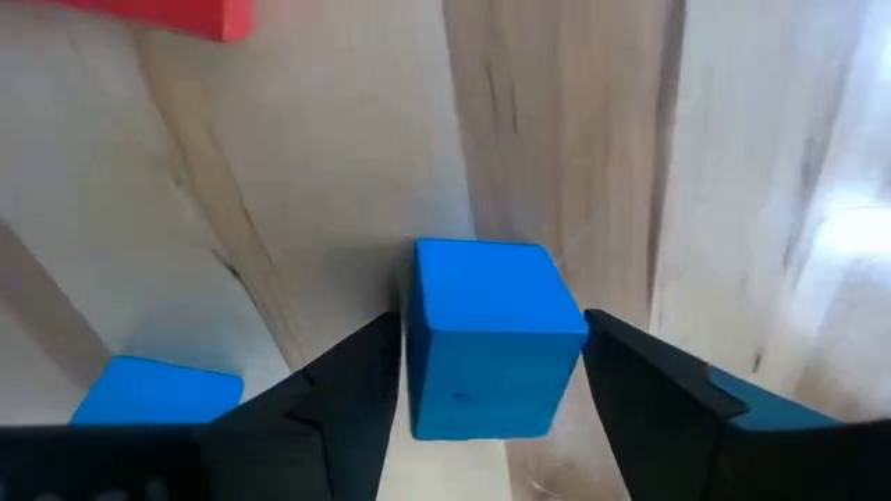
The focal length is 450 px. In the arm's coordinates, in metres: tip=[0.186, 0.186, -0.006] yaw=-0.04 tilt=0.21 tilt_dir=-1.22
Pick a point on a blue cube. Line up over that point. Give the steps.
Blue cube: pixel (496, 320)
Going straight down, the gripper lands at: (498, 328)
Gap right in the image ≈ -0.005 m
Gap up in the image ≈ 0.020 m
Image right, in the arm's axes = (cos(yaw), sin(yaw)) = (cos(-0.04), sin(-0.04)) = (0.999, -0.040)
Image up, in the arm's axes = (-sin(yaw), cos(yaw)) = (0.040, 0.999)
Move = gap right * image right + gap up * image up = -0.005 * (0.999, -0.040) + 0.020 * (0.040, 0.999) = (-0.004, 0.020) m
New position = tip + move = (0.186, 0.186) + (-0.004, 0.020) = (0.182, 0.206) m
Distance to move = sqrt((-0.004)^2 + 0.020^2) = 0.02040 m
Already lined up (within 0.02 m)? 0.02040 >= 0.02, so no
